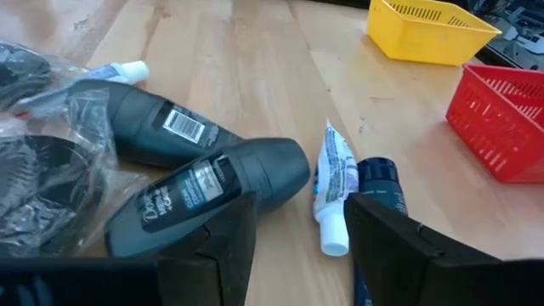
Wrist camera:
From the viewpoint of this photo, the spot at pixel (364, 102) is 288 millimetres away.
The spot at pixel (89, 50) and the spot at pixel (418, 257) sit about 317 millimetres from each other.
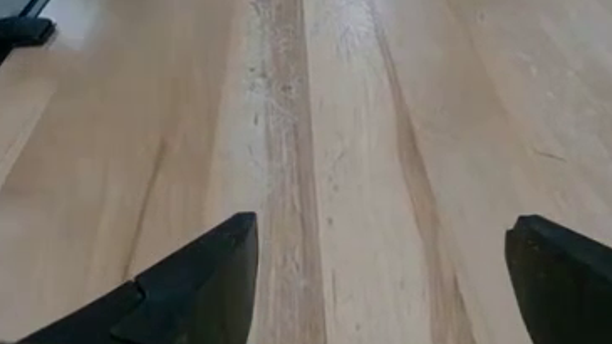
From the viewpoint of this photo, the spot at pixel (324, 17) is 338 millimetres away.
The spot at pixel (465, 257) and the spot at pixel (453, 267) sit about 6 millimetres from each other.
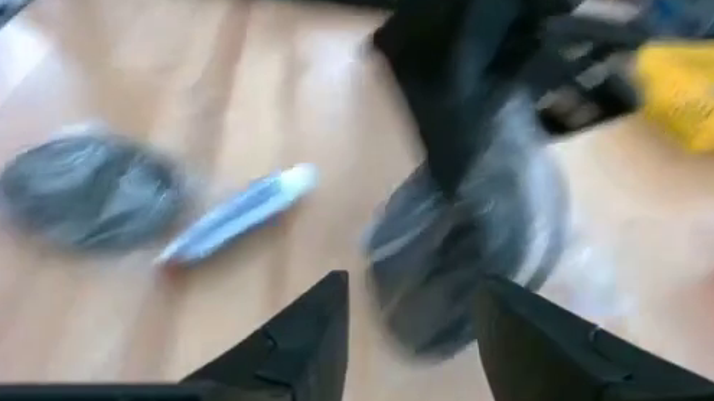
From the viewpoint of this photo, the spot at pixel (155, 101) is 328 millimetres away.
The spot at pixel (524, 292) and the spot at pixel (605, 172) sit about 324 millimetres from each other.
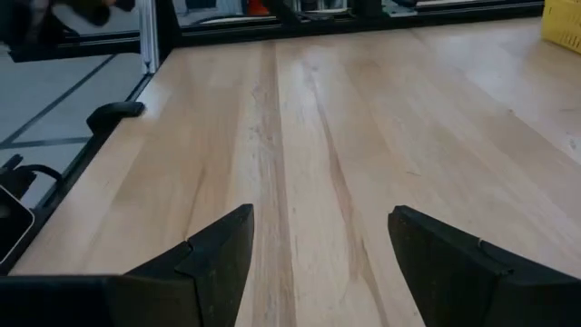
From the viewpoint of this photo, the spot at pixel (132, 266) is 185 millimetres away.
The spot at pixel (105, 29) and the spot at pixel (349, 269) sit about 609 millimetres from each other.
